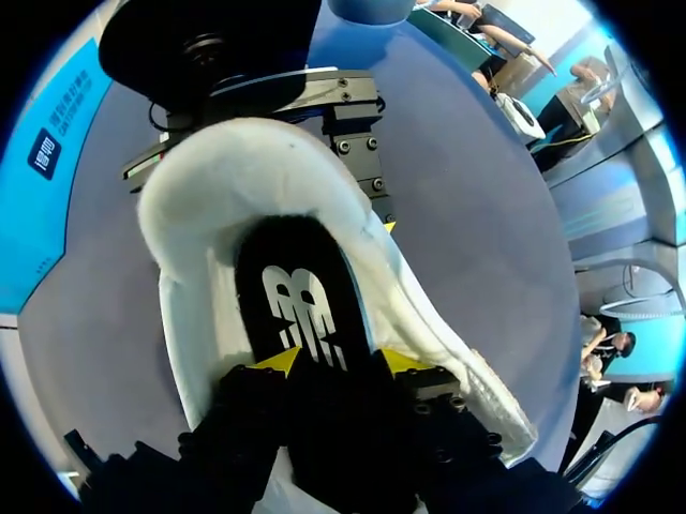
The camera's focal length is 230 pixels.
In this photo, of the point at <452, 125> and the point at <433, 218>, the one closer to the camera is the point at <433, 218>.
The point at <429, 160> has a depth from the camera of one hundred eighty-five millimetres.
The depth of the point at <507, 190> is two hundred five millimetres.
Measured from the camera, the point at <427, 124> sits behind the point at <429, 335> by one hundred twelve millimetres.
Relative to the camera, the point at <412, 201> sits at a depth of one hundred seventy-two millimetres.
